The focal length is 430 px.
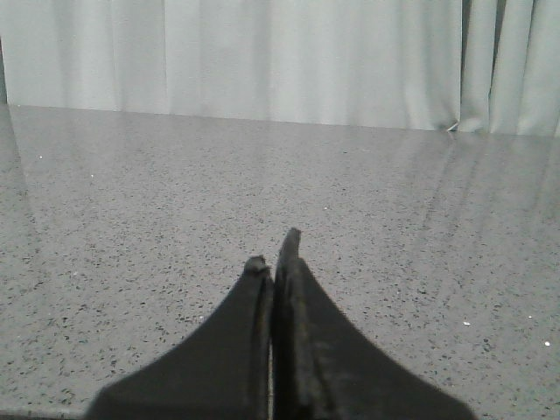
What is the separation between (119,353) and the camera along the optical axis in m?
0.226

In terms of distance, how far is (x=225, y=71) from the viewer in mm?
756

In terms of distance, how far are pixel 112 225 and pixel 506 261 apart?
322 millimetres

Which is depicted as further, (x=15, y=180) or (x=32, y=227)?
(x=15, y=180)

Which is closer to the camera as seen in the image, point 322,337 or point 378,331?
point 322,337

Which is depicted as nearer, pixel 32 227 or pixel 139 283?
pixel 139 283

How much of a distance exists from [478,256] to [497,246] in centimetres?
3.2

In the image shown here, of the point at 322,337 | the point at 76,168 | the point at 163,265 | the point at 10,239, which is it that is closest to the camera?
the point at 322,337

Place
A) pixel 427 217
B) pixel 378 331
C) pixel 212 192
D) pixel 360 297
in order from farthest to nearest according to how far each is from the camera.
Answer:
pixel 212 192 > pixel 427 217 > pixel 360 297 > pixel 378 331

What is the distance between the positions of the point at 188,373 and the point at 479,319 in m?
0.253

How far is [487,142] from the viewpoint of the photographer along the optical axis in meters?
0.718

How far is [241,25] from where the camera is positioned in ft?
2.381

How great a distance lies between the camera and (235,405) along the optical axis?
53mm

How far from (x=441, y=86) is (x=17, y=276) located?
0.696 m

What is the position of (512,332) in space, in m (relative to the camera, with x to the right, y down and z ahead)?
(0.138, 0.085, 0.257)

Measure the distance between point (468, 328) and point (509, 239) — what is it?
151 millimetres

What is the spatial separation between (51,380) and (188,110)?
62.6 cm

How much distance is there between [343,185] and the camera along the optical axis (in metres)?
0.487

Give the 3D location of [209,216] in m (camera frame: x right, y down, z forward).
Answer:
(-0.065, 0.024, 0.390)

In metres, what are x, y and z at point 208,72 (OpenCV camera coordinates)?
(-0.127, -0.208, 0.757)

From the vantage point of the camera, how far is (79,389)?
0.666 feet

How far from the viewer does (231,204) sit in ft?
1.380

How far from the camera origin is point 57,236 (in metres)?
0.341
